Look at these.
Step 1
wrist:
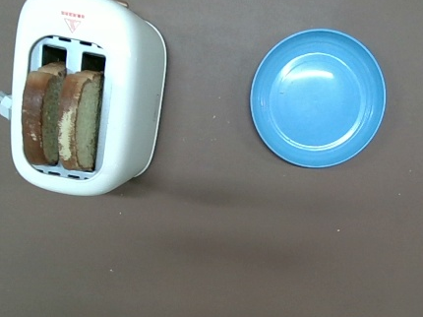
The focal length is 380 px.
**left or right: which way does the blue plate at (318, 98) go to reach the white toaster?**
left

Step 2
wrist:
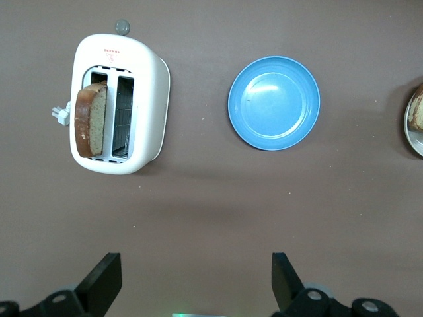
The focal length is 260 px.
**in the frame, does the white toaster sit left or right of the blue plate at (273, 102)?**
left

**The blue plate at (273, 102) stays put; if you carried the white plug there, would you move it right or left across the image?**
right

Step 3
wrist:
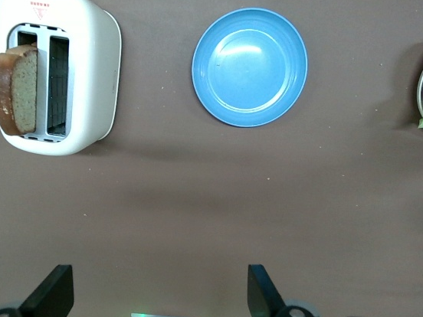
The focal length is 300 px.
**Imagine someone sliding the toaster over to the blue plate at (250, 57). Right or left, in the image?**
right

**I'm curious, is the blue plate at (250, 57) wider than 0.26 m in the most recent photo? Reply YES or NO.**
NO

